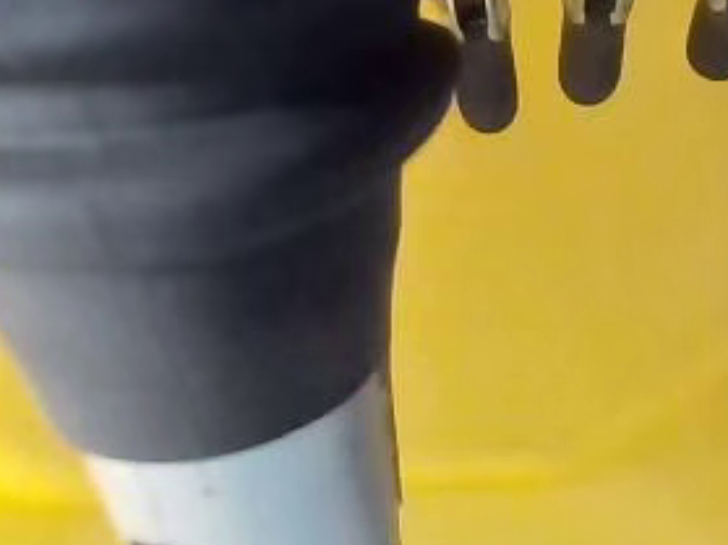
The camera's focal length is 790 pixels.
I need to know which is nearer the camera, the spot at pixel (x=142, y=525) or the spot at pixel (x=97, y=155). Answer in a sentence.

When the spot at pixel (x=142, y=525) and the spot at pixel (x=97, y=155) are compared by distance to the camera, the closer is the spot at pixel (x=97, y=155).

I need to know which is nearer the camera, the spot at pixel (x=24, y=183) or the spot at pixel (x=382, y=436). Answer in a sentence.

When the spot at pixel (x=24, y=183) and the spot at pixel (x=382, y=436) are compared by distance to the camera, the closer is the spot at pixel (x=24, y=183).

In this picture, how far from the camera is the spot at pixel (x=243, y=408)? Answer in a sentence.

Relative to the camera, the spot at pixel (x=243, y=408) sits at a depth of 0.06 meters.

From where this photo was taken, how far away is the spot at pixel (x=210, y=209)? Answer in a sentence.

In camera coordinates, the spot at pixel (x=210, y=209) has a depth of 0.05 meters.

